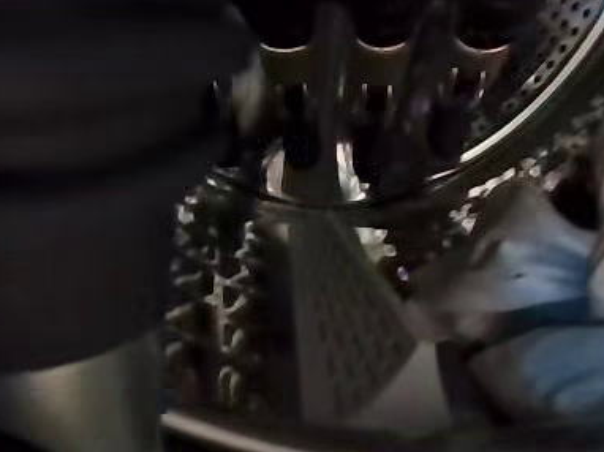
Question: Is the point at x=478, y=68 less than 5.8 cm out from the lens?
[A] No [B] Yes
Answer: A

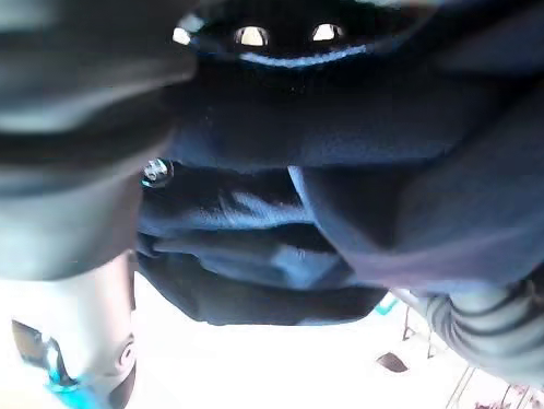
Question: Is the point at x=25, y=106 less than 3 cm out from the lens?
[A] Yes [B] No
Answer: B

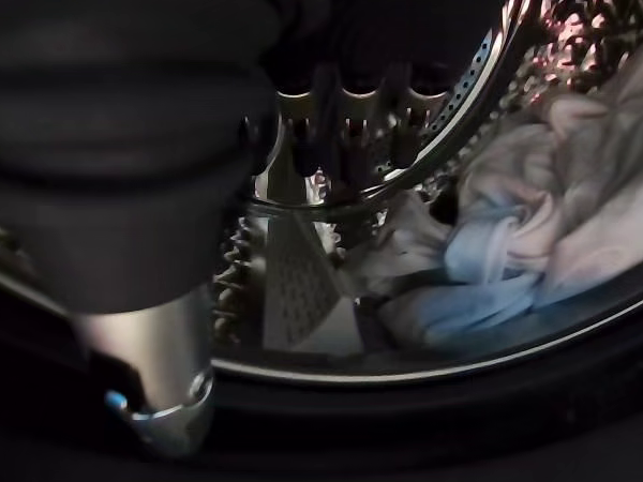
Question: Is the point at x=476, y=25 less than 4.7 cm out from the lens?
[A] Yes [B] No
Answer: B

